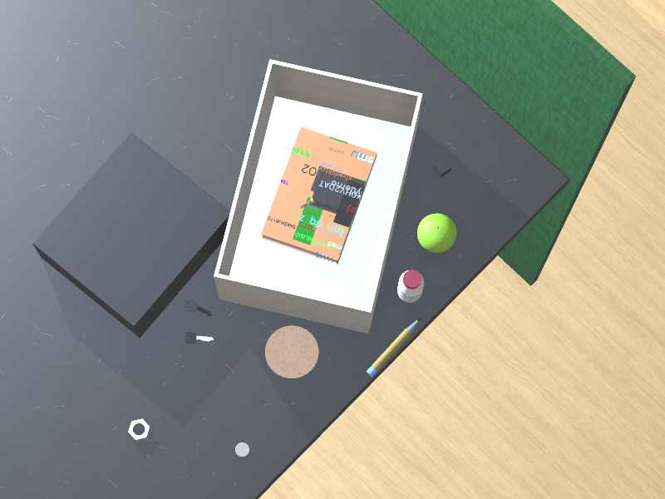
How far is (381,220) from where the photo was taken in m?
3.171

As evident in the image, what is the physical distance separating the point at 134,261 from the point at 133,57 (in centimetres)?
40.4

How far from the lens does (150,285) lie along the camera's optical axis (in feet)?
9.992

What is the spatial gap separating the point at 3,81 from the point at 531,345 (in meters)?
1.374

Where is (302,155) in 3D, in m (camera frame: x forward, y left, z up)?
(3.171, 0.052, 0.162)

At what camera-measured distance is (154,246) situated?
3.062m

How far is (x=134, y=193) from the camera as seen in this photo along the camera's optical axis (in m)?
3.084

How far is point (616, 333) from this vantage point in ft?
13.216

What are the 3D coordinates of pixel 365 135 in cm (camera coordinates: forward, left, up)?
(320.8, -5.7, 19.7)

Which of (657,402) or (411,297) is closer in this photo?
(411,297)

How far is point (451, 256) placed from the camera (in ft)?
10.365

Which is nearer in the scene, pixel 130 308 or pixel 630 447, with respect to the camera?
pixel 130 308

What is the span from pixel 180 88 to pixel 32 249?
38.2 centimetres

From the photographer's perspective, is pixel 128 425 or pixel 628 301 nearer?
pixel 128 425

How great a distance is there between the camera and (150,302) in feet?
9.970

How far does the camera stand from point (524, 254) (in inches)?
153.68

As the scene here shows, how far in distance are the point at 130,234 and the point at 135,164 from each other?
121 millimetres

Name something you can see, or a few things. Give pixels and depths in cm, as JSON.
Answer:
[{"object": "coaster", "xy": [292, 352], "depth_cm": 311.4}, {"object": "key", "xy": [194, 338], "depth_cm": 311.9}]
